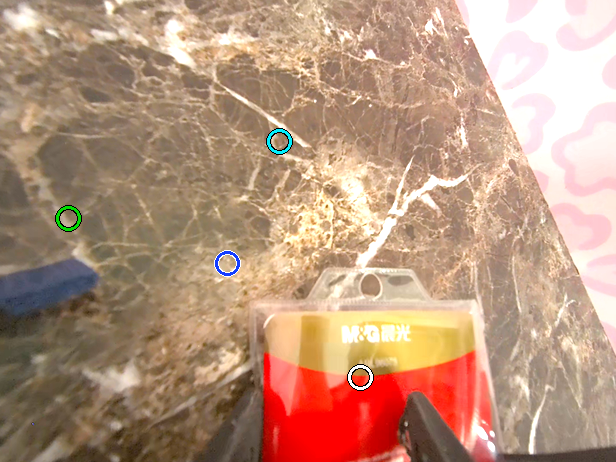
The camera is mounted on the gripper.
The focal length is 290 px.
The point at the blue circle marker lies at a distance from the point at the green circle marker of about 46 mm.
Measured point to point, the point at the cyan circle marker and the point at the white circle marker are 97 mm apart.
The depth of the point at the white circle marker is 90 mm.
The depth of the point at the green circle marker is 91 mm.
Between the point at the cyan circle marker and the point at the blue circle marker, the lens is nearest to the point at the blue circle marker.
